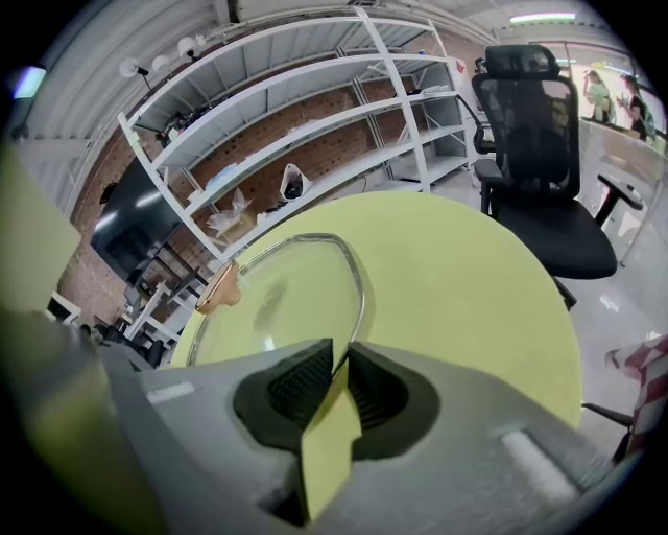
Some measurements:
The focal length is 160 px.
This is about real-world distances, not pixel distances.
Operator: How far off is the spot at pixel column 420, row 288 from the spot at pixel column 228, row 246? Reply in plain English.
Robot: Straight-line distance, the spot at pixel column 228, row 246 to the spot at pixel column 420, row 288: 144.6 cm.
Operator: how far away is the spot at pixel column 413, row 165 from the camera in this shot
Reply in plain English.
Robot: The distance from the camera to the spot at pixel column 413, row 165 is 193.9 cm.
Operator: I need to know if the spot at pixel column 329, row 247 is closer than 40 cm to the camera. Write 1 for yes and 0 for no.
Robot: 1
